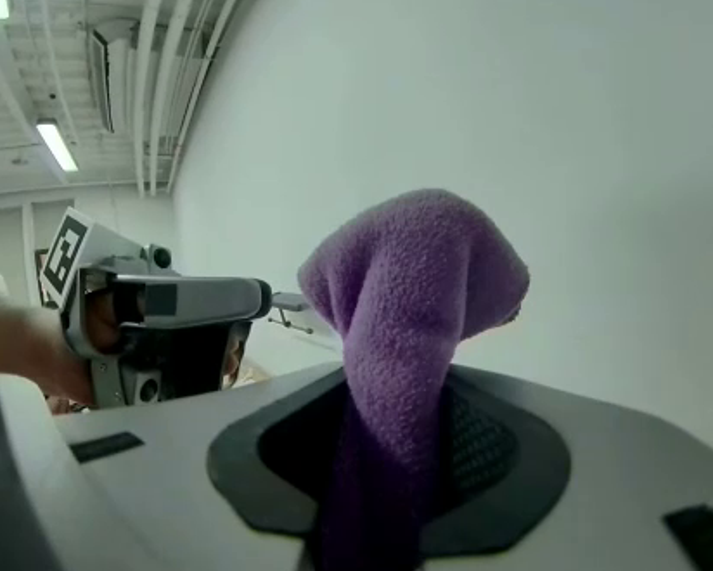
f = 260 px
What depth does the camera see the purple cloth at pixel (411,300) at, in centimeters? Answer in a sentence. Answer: From the viewpoint of this photo, the purple cloth at pixel (411,300) is 7.4 centimeters away.
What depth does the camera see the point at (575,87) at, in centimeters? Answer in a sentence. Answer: From the viewpoint of this photo, the point at (575,87) is 19.6 centimeters away.
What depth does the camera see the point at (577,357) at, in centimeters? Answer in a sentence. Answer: From the viewpoint of this photo, the point at (577,357) is 29.4 centimeters away.
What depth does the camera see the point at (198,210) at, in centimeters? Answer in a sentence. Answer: From the viewpoint of this photo, the point at (198,210) is 178.2 centimeters away.
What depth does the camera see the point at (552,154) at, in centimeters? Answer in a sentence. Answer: From the viewpoint of this photo, the point at (552,154) is 24.8 centimeters away.
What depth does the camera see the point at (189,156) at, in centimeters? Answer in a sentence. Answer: From the viewpoint of this photo, the point at (189,156) is 186.9 centimeters away.
